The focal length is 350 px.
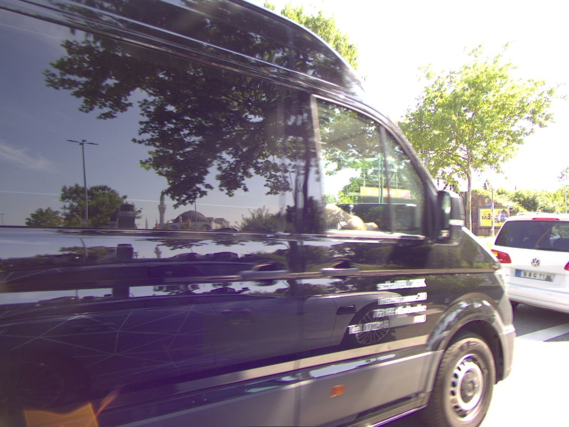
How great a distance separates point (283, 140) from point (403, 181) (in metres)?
1.03

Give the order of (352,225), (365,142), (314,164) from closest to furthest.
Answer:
(314,164)
(352,225)
(365,142)

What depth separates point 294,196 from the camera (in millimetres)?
1700

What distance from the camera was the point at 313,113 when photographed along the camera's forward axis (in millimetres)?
2073

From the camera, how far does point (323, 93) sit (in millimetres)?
1891

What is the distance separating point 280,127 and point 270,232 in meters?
0.47

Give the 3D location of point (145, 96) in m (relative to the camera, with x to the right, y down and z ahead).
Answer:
(-0.54, -0.44, 1.37)

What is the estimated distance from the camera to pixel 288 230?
1704 millimetres

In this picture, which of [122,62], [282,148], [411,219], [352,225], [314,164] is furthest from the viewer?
[411,219]

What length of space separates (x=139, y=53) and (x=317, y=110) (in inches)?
41.6

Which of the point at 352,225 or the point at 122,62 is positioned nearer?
the point at 122,62

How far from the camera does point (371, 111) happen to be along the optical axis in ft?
6.80

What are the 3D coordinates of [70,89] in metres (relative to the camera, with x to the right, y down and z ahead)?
(-0.75, -0.42, 1.24)

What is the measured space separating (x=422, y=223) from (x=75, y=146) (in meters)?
1.93

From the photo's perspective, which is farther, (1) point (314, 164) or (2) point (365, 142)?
(2) point (365, 142)

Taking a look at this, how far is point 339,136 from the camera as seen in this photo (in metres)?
2.70

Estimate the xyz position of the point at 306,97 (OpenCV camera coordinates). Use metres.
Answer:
(0.12, -0.59, 1.85)

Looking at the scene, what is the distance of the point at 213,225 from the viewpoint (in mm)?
1476

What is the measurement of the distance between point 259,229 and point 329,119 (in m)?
1.00

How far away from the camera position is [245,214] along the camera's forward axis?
1.58 m

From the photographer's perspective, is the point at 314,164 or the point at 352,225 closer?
the point at 314,164

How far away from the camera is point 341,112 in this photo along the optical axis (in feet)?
6.86

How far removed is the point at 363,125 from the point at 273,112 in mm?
800
